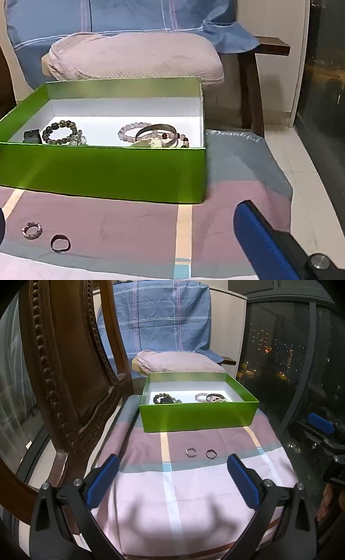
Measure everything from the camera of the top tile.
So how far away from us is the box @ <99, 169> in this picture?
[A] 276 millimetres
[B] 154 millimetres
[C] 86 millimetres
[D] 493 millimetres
[A]
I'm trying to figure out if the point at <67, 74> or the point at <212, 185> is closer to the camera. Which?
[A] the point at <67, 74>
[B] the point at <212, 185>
[B]
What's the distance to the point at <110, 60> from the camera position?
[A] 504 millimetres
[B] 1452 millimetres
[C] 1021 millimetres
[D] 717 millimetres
[A]
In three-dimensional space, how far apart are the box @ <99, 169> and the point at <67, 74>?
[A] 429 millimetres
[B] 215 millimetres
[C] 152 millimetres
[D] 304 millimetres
[D]
